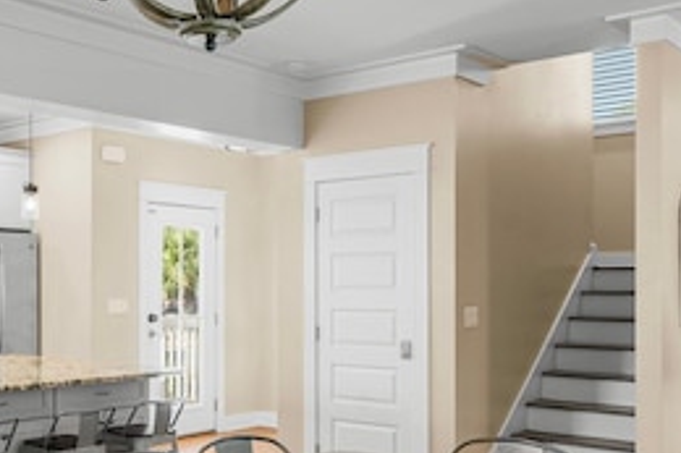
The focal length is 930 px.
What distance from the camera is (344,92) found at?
615 centimetres

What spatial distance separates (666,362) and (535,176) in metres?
1.89

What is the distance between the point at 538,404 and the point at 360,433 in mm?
1314

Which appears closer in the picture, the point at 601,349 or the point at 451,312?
the point at 451,312

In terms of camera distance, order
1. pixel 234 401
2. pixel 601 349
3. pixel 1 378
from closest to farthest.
pixel 1 378
pixel 601 349
pixel 234 401

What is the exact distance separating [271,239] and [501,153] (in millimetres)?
3078

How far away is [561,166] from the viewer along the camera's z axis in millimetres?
7165

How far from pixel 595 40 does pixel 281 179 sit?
201 centimetres

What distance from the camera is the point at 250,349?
8.55 metres

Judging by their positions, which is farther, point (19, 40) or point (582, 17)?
point (582, 17)

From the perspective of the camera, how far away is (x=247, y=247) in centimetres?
862

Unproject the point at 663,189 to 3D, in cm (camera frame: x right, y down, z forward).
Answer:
(160, -16, 525)

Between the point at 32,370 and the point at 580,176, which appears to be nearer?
the point at 32,370

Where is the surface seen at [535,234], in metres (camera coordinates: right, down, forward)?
(1.27, 0.08, 6.76)

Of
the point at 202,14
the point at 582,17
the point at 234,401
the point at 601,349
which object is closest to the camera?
the point at 202,14

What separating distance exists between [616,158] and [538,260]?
2109 mm

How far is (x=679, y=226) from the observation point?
5.38 meters

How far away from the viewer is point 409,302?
583cm

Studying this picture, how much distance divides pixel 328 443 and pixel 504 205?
1.89 metres

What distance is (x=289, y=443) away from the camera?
6275 millimetres

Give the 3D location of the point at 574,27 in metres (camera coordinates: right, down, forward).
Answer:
(1.18, -1.02, 5.41)

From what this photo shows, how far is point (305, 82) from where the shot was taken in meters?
6.22

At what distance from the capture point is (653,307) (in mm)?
5228
